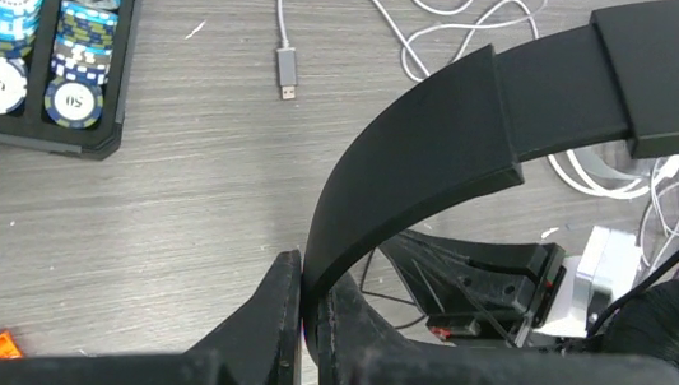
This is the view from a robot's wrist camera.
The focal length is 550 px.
What depth would a depth sensor at the camera report for the point at [507, 103]? Use a full sentence.
The estimated depth of the point at [507, 103] from the camera is 8.2 cm.

how far is it the point at [514, 21] to the point at [507, 103]
Use a full sentence.
Between the point at [514, 21] and the point at [507, 103], the distance is 61.2 cm.

how much further back is the point at [528, 236] compared to the point at [469, 316]
Use a full sentence.
The front-to-back separation from the point at [469, 316] back to the point at [528, 236] is 24.6 cm.

How far does the camera sit from the point at [538, 221]? Use a full sentence.
The distance between the lens and the point at [538, 221] is 64.3 cm.

Say whether the point at [482, 304] is located less than 16 cm from the camera that shot this. True or false?
False.

closer to camera: the point at [645, 86] or the point at [514, 21]? Use a full sentence.
Between the point at [645, 86] and the point at [514, 21], the one closer to the camera is the point at [645, 86].

Measure the point at [645, 86] to the point at [528, 236], straight line. Use a full sentence.
From the point at [645, 86] to the point at [528, 236] it is 59.2 cm.

need distance the point at [469, 316] to the point at [538, 221]
Use a full sentence.
In the real scene, the point at [469, 316] and the point at [538, 221] are separated by 29.3 cm, point to point.

